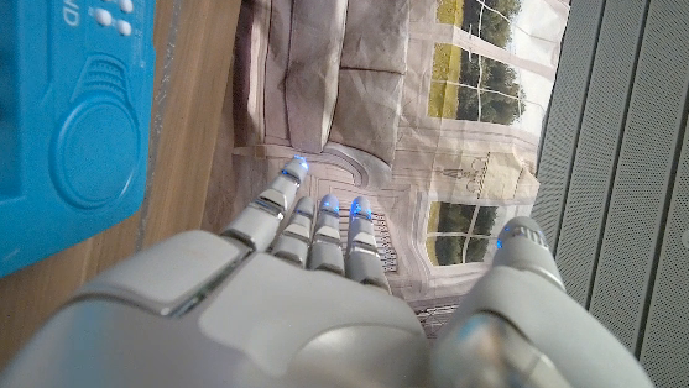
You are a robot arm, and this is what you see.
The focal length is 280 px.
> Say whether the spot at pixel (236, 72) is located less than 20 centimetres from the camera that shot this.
no
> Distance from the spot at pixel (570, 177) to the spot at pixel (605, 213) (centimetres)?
22 centimetres
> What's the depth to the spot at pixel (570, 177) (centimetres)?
133 centimetres
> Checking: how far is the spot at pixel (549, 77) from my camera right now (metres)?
0.74 metres
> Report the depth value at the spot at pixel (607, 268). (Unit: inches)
44 inches
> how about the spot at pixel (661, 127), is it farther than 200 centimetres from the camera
no
